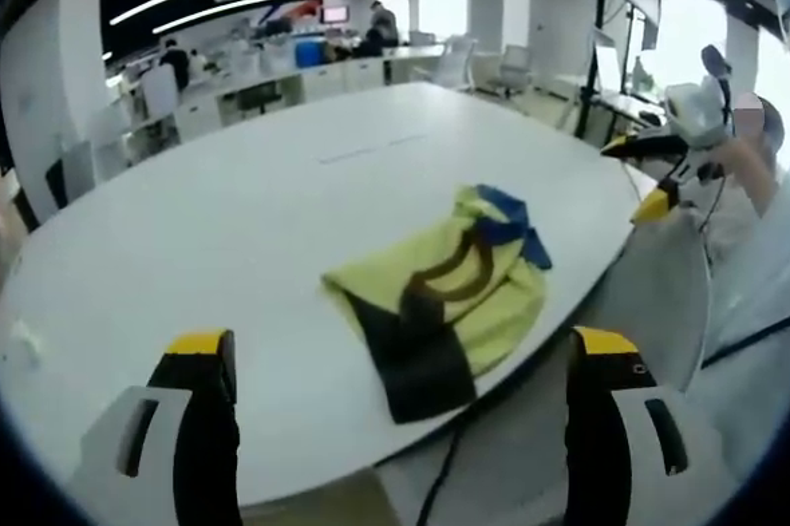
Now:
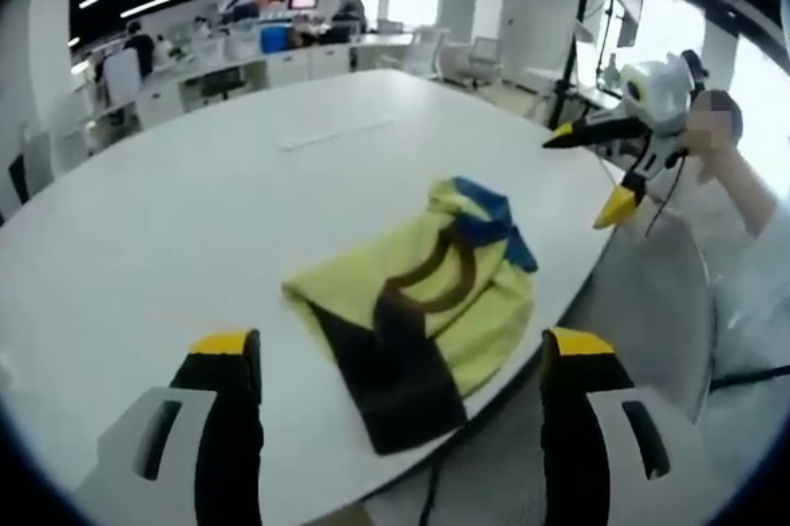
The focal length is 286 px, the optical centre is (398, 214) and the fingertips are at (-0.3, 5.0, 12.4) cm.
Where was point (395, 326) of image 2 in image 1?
[418, 313]
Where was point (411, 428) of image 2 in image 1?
[427, 402]
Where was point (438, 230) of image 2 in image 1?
[462, 231]
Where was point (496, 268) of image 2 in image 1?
[511, 264]
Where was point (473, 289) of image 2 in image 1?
[490, 283]
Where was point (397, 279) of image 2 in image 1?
[422, 272]
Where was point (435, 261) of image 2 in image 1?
[458, 258]
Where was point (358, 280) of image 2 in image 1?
[388, 273]
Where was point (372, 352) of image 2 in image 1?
[399, 334]
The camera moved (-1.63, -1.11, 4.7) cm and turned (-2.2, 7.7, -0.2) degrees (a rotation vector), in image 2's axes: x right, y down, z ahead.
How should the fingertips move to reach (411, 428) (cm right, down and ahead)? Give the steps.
Same point in image 1: (427, 402)
Lens distortion: too large to triangulate
Estimated depth ~ 19.2 cm
Right of the camera ~ 1.1 cm
Down from the camera ~ 18.3 cm
From the fingertips = (right, down, depth) - fingertips = (1.1, 18.3, 19.2) - (-0.3, 5.0, 12.4) = (1.4, 13.3, 6.8) cm
Would closing now pinch that exact spot? no
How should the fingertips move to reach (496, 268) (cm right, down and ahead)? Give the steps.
Same point in image 1: (511, 264)
Lens distortion: too large to triangulate
Estimated depth ~ 33.0 cm
Right of the camera ~ 11.9 cm
Down from the camera ~ 6.6 cm
From the fingertips = (right, down, depth) - fingertips = (11.9, 6.6, 33.0) - (-0.3, 5.0, 12.4) = (12.2, 1.6, 20.6) cm
Would closing now pinch that exact spot? no
